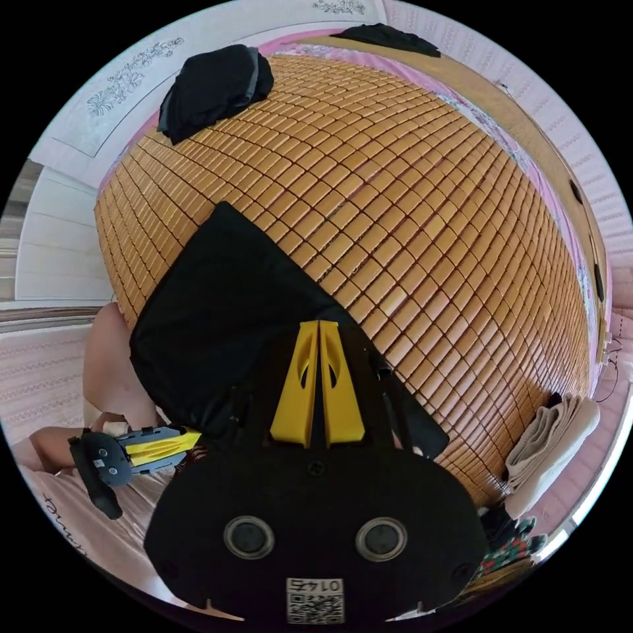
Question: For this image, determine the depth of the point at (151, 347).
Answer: 27 centimeters

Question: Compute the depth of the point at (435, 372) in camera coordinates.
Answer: 25 centimeters

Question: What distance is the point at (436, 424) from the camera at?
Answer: 24 centimeters

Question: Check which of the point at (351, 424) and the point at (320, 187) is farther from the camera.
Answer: The point at (320, 187)

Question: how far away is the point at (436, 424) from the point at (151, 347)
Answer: 53 centimeters

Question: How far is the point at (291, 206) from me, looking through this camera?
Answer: 25 centimeters

